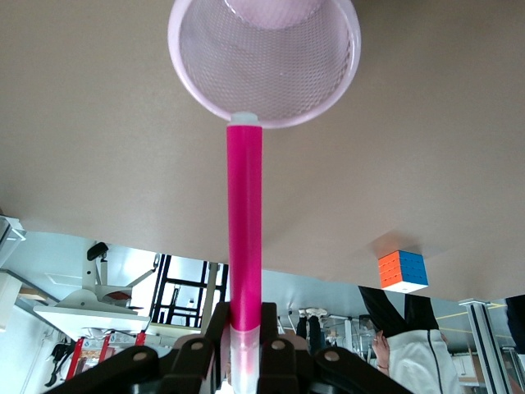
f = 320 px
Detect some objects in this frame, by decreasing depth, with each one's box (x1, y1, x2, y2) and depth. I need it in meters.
1. rubik's cube: [379, 250, 428, 293]; 0.569 m
2. pink mesh pen holder: [168, 0, 361, 128]; 0.201 m

